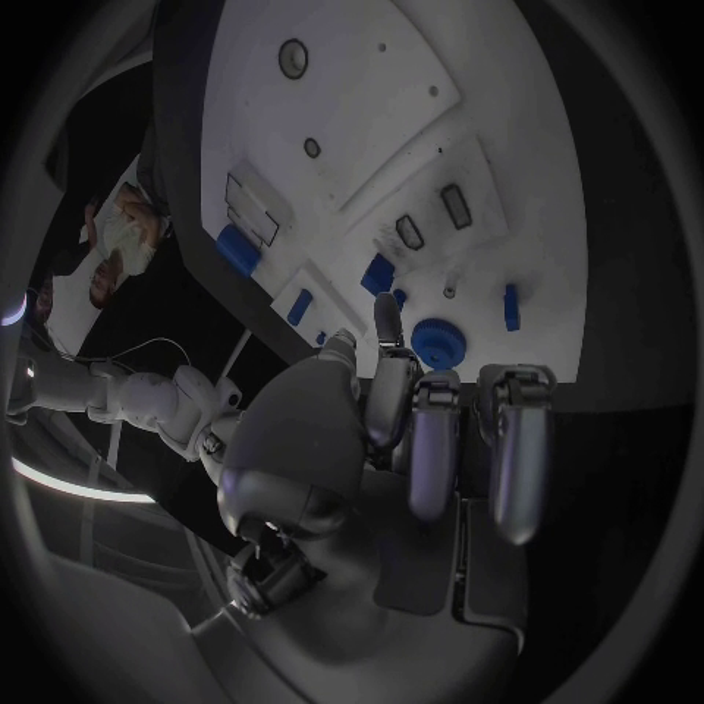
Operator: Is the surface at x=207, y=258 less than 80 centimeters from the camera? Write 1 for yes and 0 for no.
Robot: 1
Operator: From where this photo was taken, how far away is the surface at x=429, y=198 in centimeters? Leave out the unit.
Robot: 10.5
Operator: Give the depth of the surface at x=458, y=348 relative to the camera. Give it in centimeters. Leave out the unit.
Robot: 18.7
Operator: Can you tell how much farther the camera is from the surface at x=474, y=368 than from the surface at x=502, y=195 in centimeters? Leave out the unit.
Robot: 12.5
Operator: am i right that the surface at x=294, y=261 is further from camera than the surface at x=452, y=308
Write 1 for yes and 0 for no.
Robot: 1
